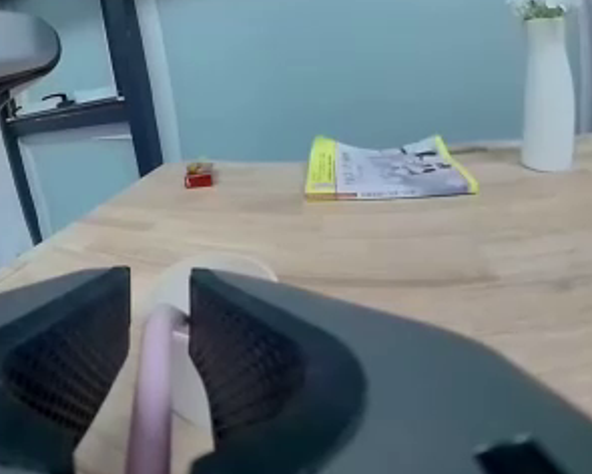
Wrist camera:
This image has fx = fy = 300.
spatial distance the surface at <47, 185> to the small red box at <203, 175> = 119.2 centimeters
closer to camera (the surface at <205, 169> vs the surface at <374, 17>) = The surface at <205, 169>
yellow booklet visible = Yes
